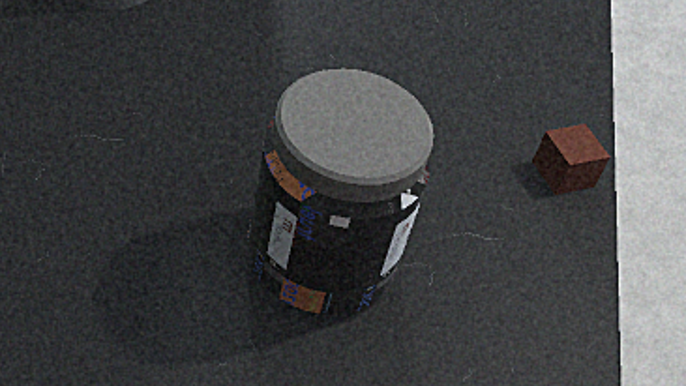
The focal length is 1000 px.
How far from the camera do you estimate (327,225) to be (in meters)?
0.41

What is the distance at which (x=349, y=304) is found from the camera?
46.0cm

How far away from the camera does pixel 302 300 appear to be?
1.501 feet

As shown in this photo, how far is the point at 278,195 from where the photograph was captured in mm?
420

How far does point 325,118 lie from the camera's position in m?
0.42

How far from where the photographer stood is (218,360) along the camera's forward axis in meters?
0.45

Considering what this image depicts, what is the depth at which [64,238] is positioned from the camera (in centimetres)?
46.9

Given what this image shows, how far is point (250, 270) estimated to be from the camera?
47.8 cm
